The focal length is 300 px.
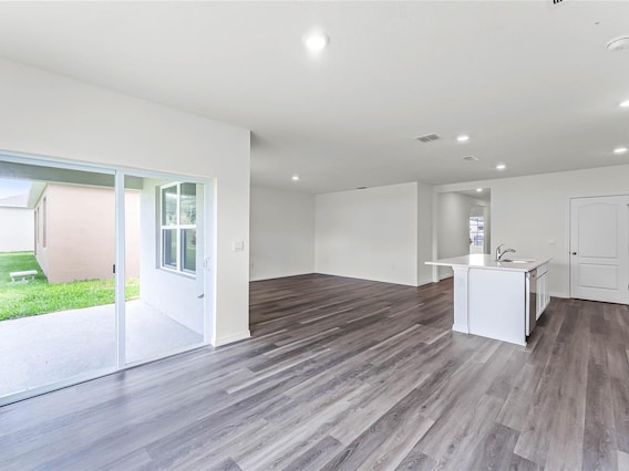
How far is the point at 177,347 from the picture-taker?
11.2ft

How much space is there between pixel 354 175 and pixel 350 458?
5.72m

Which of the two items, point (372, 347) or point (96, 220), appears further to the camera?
point (372, 347)

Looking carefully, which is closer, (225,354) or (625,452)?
(625,452)

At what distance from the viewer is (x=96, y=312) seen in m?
3.03

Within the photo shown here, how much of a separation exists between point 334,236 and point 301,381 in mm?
6939

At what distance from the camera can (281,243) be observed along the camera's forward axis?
361 inches

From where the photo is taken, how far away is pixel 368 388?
8.58ft

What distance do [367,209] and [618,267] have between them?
5437mm

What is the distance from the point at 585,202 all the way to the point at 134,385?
8.03 metres

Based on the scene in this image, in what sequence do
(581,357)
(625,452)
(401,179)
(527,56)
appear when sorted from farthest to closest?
(401,179) → (581,357) → (527,56) → (625,452)

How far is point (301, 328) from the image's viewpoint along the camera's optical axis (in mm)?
4226

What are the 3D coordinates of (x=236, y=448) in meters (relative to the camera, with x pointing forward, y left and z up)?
(1.90, 0.50, -1.36)

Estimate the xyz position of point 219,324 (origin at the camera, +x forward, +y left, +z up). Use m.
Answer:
(3.60, 1.14, -1.08)

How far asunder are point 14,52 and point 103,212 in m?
1.36

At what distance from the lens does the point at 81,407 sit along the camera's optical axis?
7.75 feet

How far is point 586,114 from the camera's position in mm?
3229

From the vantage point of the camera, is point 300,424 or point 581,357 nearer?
point 300,424

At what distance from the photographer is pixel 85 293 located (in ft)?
9.72

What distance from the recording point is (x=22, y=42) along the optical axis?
7.00 ft

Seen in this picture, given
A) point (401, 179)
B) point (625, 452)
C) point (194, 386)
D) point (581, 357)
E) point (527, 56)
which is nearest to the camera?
point (625, 452)

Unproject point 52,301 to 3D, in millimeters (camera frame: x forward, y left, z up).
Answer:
(2836, 2471, -622)

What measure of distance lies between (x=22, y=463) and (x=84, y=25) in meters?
2.73
